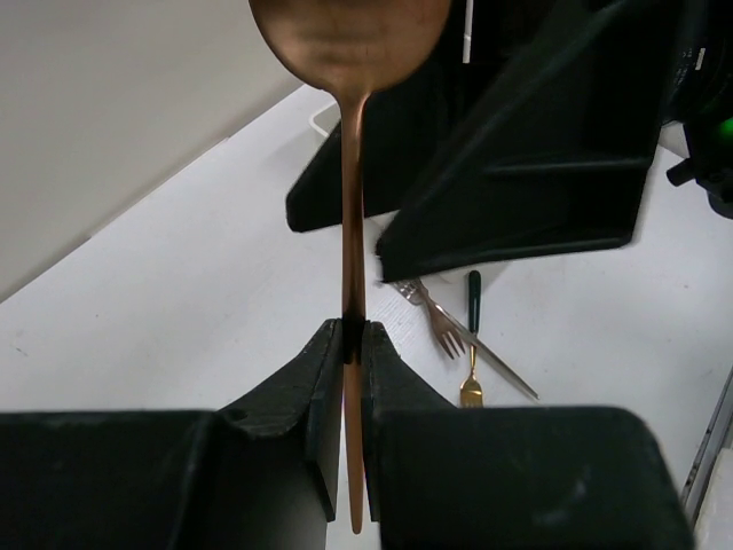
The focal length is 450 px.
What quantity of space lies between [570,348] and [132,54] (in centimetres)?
57.4

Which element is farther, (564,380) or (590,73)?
(564,380)

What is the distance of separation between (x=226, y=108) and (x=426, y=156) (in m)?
0.531

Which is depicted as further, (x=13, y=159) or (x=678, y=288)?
(x=678, y=288)

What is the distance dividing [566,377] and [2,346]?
2.033 feet

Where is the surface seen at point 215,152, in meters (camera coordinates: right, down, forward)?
(-0.213, -0.178, 0.619)

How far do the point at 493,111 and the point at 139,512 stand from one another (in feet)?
0.360

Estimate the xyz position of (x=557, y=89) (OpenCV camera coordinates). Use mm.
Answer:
(50, -51, 118)

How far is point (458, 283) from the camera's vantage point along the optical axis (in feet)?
1.820

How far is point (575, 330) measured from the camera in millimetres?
539

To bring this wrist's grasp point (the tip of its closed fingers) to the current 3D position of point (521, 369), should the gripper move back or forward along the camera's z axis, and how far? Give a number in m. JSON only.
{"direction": "forward", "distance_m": 0.362}

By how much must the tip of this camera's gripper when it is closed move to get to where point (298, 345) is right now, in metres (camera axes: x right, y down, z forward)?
(-0.074, 0.055, 0.353)

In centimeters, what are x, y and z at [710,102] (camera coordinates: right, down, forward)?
(13.7, -7.2, 17.9)

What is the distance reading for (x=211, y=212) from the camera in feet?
1.879

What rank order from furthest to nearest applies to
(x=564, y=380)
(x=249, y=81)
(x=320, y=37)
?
(x=249, y=81) > (x=564, y=380) > (x=320, y=37)

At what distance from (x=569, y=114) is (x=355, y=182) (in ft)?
0.208

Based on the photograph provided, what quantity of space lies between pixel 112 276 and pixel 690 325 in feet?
2.317

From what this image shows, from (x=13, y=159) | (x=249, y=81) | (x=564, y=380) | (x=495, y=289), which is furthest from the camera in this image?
(x=249, y=81)

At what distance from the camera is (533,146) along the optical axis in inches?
4.84

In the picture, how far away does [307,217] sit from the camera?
13.6cm

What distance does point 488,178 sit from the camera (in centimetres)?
11.8

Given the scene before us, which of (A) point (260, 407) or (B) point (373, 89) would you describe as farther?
(B) point (373, 89)

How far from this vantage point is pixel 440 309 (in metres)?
0.531

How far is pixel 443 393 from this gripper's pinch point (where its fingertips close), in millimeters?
368

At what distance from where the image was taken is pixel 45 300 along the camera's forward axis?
0.499 meters

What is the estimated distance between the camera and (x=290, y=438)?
54 millimetres

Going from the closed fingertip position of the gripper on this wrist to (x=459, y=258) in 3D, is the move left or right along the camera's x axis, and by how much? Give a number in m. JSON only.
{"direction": "right", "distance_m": 0.030}
